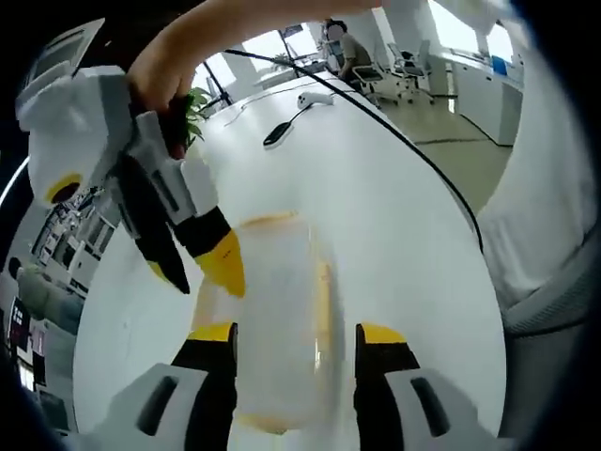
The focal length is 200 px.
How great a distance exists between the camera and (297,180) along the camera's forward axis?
0.332m

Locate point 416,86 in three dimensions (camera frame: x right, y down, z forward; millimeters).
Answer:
(1924, -2358, 2097)

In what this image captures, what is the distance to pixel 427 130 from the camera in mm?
1573

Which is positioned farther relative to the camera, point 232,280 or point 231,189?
point 231,189

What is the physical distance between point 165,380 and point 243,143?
0.616 metres

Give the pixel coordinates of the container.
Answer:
(282, 319)

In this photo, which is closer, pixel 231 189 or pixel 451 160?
pixel 231 189

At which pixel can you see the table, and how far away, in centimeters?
(394, 216), 22.4 centimeters

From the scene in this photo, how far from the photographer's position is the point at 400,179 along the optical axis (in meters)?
0.254

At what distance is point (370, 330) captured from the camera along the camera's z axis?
9.9 centimetres

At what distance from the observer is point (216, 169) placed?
50.4cm

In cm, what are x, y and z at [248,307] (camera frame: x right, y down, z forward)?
(-5.8, 8.8, 21.9)

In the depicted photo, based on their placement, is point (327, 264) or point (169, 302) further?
point (169, 302)

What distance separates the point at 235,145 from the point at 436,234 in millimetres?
600

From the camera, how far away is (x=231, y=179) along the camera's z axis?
42.5 cm

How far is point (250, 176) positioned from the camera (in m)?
0.401

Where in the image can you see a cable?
(405, 141)

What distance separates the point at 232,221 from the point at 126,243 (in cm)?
51.7

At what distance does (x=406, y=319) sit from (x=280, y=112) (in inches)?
29.27

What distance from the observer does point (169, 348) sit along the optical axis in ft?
0.700
